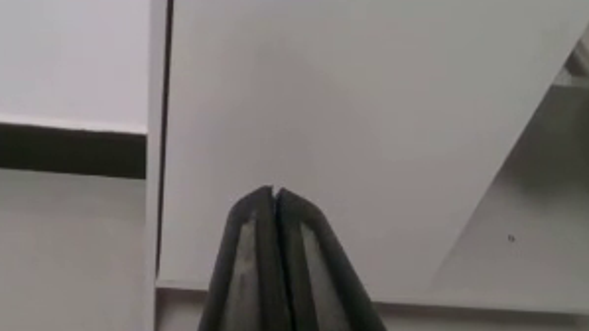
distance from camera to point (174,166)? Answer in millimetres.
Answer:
386 mm
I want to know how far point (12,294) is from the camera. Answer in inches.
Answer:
22 in
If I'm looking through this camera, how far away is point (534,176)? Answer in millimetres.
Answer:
624 mm
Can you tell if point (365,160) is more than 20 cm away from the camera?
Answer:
yes
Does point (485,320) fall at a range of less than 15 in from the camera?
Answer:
no
